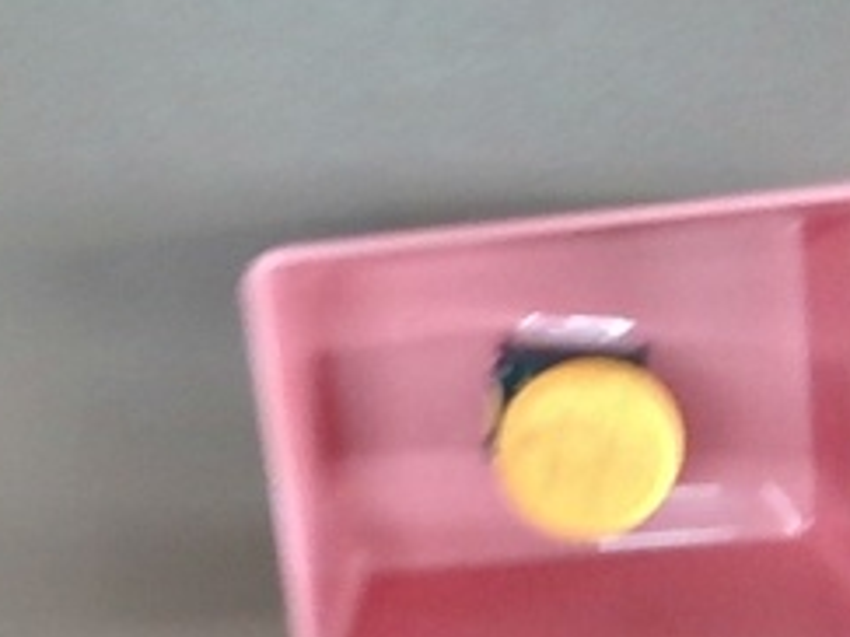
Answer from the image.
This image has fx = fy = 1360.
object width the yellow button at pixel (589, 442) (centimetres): 4
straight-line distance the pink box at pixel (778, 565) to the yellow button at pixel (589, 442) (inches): 4
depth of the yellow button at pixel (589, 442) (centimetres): 29
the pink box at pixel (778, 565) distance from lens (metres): 0.36
